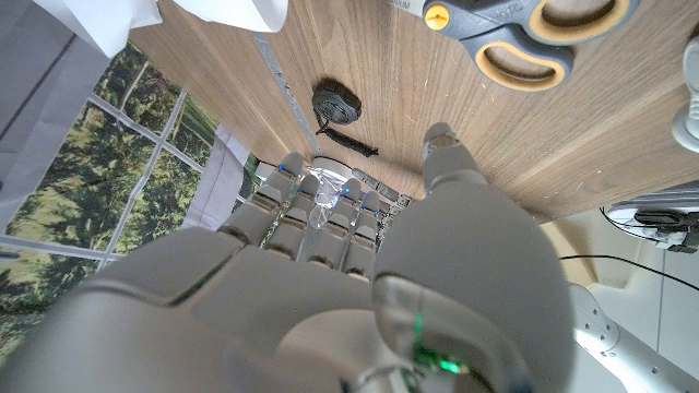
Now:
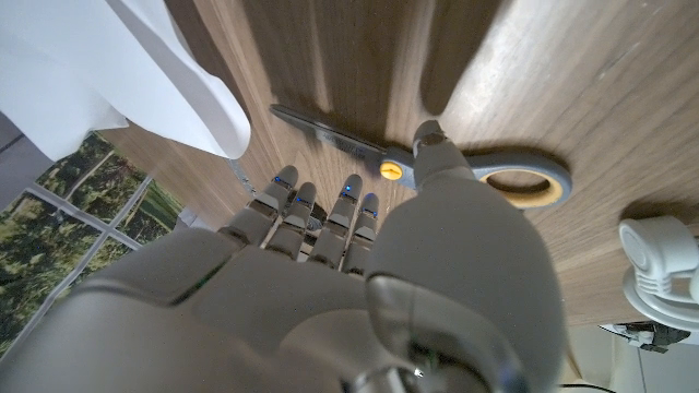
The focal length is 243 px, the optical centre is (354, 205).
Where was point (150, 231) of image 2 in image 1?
[194, 146]
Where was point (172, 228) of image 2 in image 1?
[211, 145]
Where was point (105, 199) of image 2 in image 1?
[151, 112]
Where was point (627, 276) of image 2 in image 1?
[678, 114]
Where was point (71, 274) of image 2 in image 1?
[141, 180]
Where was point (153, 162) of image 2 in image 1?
[187, 70]
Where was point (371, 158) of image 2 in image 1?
[417, 5]
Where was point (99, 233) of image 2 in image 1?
[154, 144]
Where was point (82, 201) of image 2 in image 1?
[134, 113]
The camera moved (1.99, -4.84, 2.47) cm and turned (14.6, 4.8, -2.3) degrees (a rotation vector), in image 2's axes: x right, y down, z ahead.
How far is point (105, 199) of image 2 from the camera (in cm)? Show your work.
Same point in image 1: (151, 112)
Lens distortion: small, but non-square pixels can throw off triangulation
Depth ≈ 40.0 cm
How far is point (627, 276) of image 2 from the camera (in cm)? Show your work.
Same point in image 1: (678, 114)
Lens distortion: small, but non-square pixels can throw off triangulation
Depth ≈ 16.5 cm
